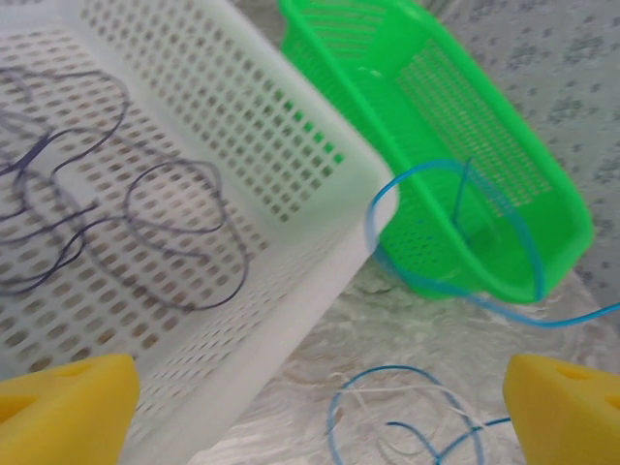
depth of the green basket at (551, 193) (millimeters): 439
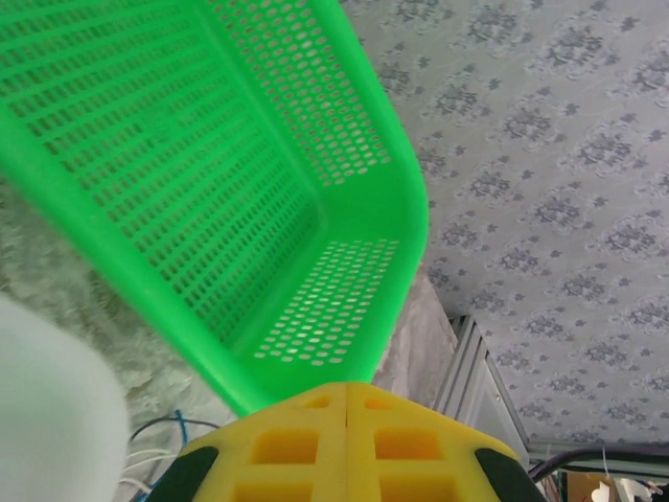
depth of the green basket at (261, 188) (millimeters): 339
